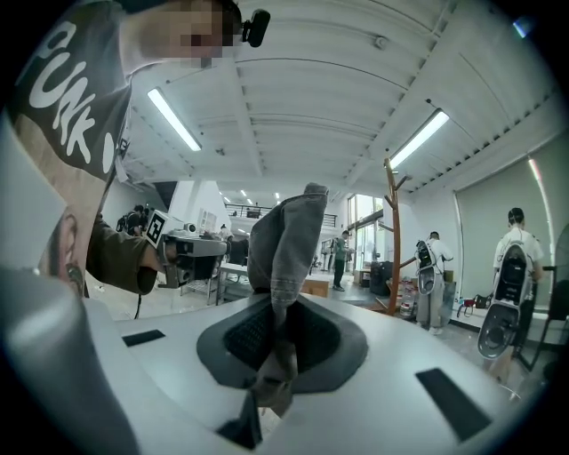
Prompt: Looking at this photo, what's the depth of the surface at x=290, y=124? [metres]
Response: 1.67

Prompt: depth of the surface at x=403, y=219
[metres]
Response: 3.05

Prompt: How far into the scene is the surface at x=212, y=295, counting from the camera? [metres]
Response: 2.41

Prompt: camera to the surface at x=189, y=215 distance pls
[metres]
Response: 2.71

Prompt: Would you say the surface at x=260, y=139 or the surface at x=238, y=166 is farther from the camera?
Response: surface at x=238, y=166

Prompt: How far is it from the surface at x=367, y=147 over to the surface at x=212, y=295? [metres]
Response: 3.99

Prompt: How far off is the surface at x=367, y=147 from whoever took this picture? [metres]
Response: 1.81

